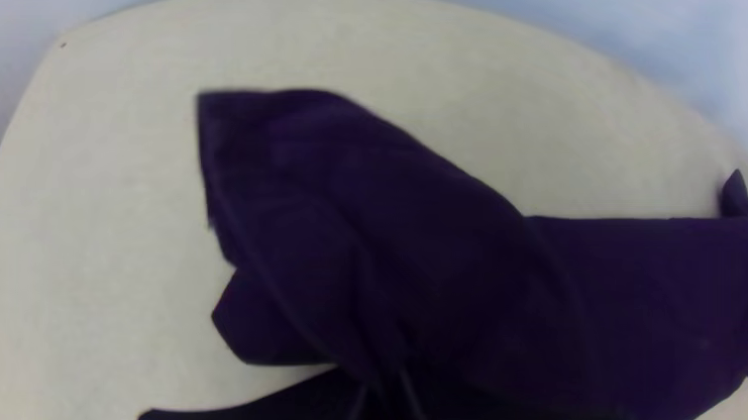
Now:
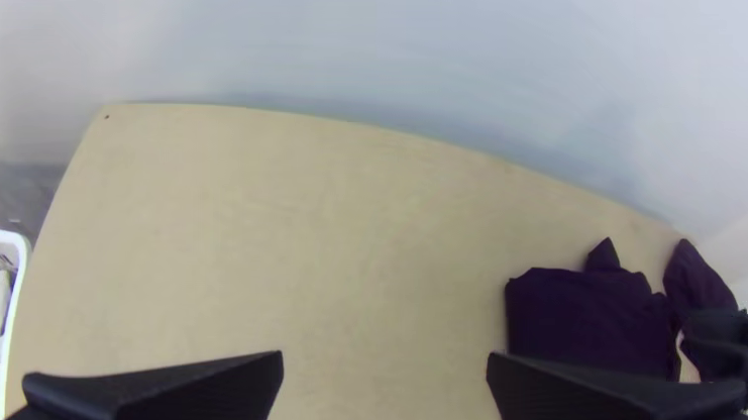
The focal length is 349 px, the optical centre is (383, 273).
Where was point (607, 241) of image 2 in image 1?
[735, 176]
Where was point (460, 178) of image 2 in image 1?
[590, 77]
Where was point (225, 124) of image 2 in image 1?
[234, 6]
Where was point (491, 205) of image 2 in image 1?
[630, 116]
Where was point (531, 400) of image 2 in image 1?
on the gripper
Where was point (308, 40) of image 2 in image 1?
out of view
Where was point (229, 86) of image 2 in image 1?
out of view
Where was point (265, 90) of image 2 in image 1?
out of view
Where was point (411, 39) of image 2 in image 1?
out of view
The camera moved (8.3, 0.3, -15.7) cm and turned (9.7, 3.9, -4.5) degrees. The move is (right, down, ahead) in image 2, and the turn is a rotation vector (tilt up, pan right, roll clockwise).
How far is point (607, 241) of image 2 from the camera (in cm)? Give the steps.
In image 1: (735, 176)
Lens distortion: too large to triangulate
Estimated depth ≈ 42.3 cm
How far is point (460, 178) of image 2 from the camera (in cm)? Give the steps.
In image 1: (590, 77)
Lens distortion: too large to triangulate
Estimated depth ≈ 43.4 cm
